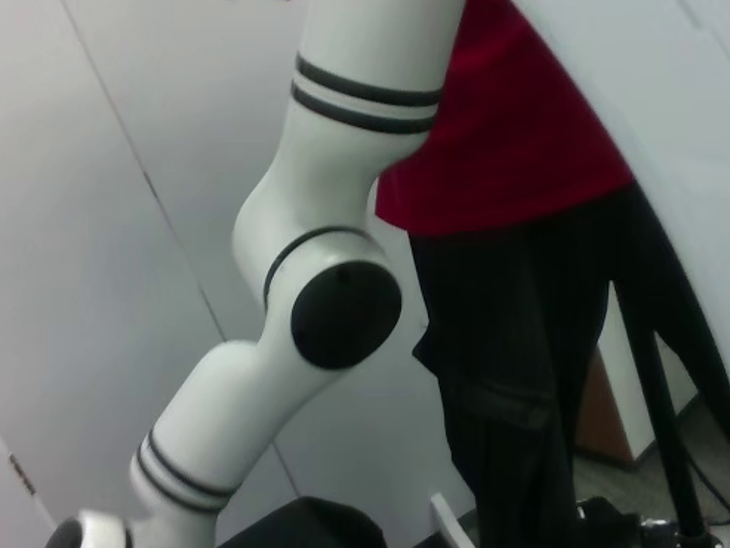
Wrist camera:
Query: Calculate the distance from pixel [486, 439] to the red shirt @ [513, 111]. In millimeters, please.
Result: 400 millimeters
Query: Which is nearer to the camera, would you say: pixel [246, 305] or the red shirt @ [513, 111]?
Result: the red shirt @ [513, 111]
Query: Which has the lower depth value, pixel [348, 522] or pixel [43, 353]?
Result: pixel [348, 522]
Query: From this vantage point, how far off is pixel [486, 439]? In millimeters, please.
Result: 1056 millimeters
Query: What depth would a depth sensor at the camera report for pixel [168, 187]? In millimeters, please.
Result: 1355 millimeters
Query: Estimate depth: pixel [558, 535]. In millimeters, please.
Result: 1089 millimeters
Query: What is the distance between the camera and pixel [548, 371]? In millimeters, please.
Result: 1024 millimeters
